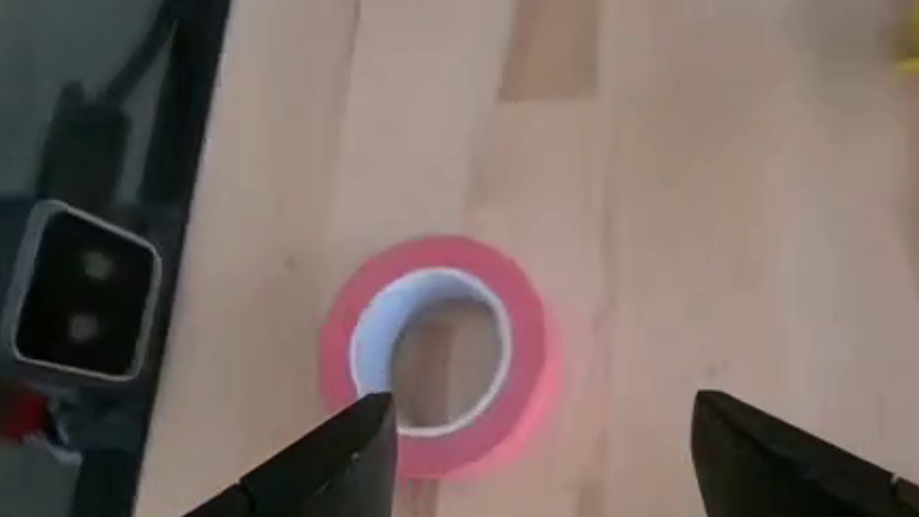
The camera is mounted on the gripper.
Prompt: State the gripper-frame displacement from the fingertips to the tape.
Response: Left: 2.3 cm, up: 0.0 cm, forward: 7.5 cm

